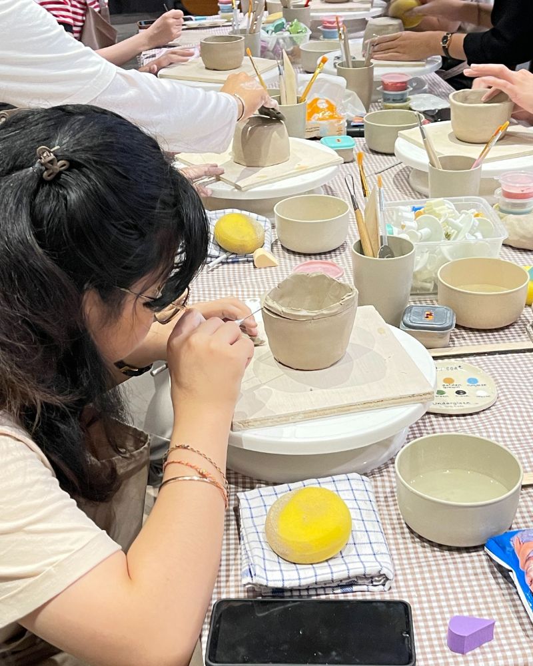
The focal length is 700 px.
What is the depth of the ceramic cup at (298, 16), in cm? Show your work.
Endpoints: (283, 16), (310, 16)
Real size ≈ 12.2 cm
Size in pixels = 310 - 283 = 27 px
Depth = focal length * real size / size in pixels = 700 * 12.2 / 27 = 316.3 cm
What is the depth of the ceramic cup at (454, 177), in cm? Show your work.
Endpoints: (427, 177), (480, 177)
Real size ≈ 10.5 cm
Size in pixels = 480 - 427 = 53 px
Depth = focal length * real size / size in pixels = 700 * 10.5 / 53 = 138.7 cm
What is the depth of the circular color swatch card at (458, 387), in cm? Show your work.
Endpoints: (435, 391), (498, 391)
Real size ≈ 8.7 cm
Size in pixels = 498 - 435 = 63 px
Depth = focal length * real size / size in pixels = 700 * 8.7 / 63 = 96.7 cm
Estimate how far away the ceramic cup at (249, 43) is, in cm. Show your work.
Endpoints: (230, 33), (260, 33)
Real size ≈ 11.3 cm
Size in pixels = 260 - 230 = 30 px
Depth = focal length * real size / size in pixels = 700 * 11.3 / 30 = 263.7 cm
